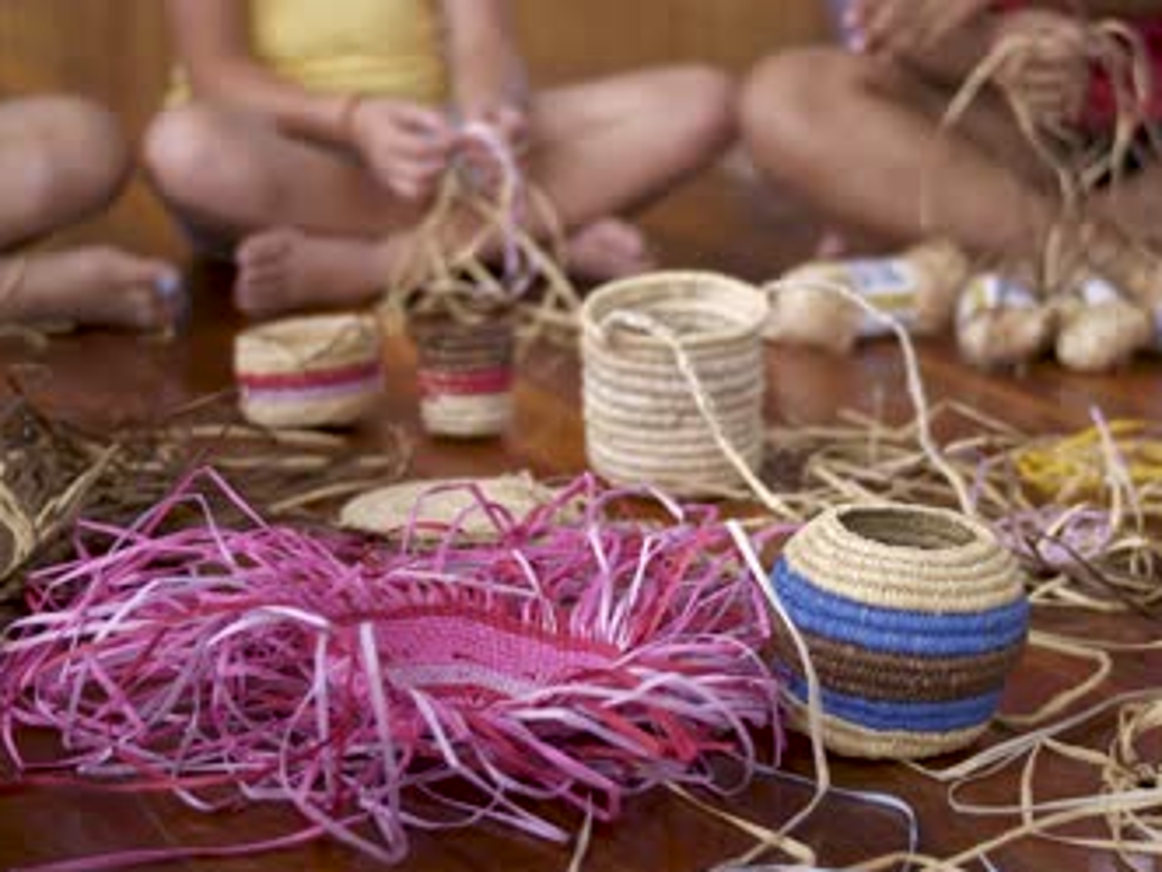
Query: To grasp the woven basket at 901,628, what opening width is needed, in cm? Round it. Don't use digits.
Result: Twelve centimetres.
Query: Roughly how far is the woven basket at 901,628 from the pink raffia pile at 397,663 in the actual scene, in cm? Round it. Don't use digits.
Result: Twenty-four centimetres.
